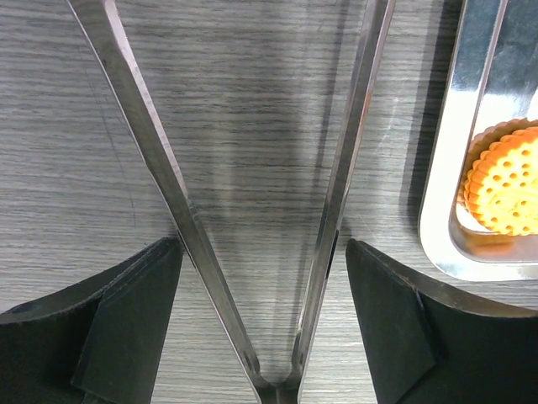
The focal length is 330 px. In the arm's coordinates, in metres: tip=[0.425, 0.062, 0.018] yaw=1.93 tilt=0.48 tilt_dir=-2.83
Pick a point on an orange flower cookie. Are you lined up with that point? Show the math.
Orange flower cookie: pixel (501, 184)
Where the gripper would land: (262, 241)
Error right in the image ≈ 0.095 m
Error up in the image ≈ 0.031 m
Image right, in the arm's axes = (cos(yaw), sin(yaw)) = (cos(1.93), sin(1.93)) = (-0.352, 0.936)
Image up, in the arm's axes = (-sin(yaw), cos(yaw)) = (-0.936, -0.352)
Move = error right × image right + error up × image up = 0.095 × (-0.352, 0.936) + 0.031 × (-0.936, -0.352) = (-0.062, 0.078) m
Goal = tip + move = (0.425, 0.062) + (-0.062, 0.078) = (0.363, 0.140) m
Distance to move = √((-0.062)² + 0.078²) = 0.100 m
Lined up (within 0.02 m)? 0.100 ≥ 0.02, so no
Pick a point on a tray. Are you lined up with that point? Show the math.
Tray: pixel (492, 83)
Where the gripper would land: (262, 241)
Error right in the image ≈ 0.089 m
Error up in the image ≈ 0.068 m
Image right, in the arm's axes = (cos(yaw), sin(yaw)) = (cos(1.93), sin(1.93)) = (-0.352, 0.936)
Image up, in the arm's axes = (-sin(yaw), cos(yaw)) = (-0.936, -0.352)
Move = error right × image right + error up × image up = 0.089 × (-0.352, 0.936) + 0.068 × (-0.936, -0.352) = (-0.095, 0.059) m
Goal = tip + move = (0.425, 0.062) + (-0.095, 0.059) = (0.330, 0.121) m
Distance to move = √((-0.095)² + 0.059²) = 0.112 m
Lined up (within 0.02 m)? 0.112 ≥ 0.02, so no
